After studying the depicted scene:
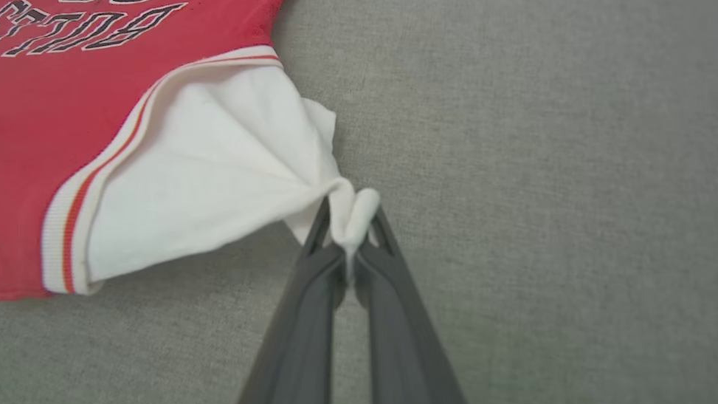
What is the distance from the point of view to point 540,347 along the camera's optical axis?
0.496ft

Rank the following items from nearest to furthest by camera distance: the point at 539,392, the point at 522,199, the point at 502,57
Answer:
the point at 539,392 < the point at 522,199 < the point at 502,57

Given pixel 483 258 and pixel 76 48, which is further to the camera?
pixel 76 48

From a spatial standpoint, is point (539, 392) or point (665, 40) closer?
point (539, 392)

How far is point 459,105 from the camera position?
19.9 cm

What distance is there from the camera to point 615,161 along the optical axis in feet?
0.603

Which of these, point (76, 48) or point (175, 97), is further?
point (76, 48)

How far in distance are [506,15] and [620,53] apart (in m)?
0.074

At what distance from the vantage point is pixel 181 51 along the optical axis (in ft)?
0.722

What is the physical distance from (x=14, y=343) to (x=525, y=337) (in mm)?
232

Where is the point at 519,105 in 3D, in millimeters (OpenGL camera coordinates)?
(89, 54, -199)

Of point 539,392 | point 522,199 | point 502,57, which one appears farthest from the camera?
point 502,57

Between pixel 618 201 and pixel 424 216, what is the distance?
93 millimetres

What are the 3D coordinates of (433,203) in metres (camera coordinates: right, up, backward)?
(0.036, -0.001, -0.176)

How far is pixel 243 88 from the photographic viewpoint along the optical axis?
181mm

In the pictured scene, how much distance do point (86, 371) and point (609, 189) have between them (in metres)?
0.258

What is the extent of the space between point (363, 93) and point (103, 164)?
0.454 ft

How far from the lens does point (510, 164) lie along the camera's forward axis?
18.3 cm

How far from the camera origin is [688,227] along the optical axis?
169 millimetres

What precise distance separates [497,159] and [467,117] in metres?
0.029

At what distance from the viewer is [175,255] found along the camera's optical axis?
0.148m

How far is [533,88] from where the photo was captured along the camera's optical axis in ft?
0.671

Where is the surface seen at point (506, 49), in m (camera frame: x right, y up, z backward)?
(0.091, 0.094, -0.220)
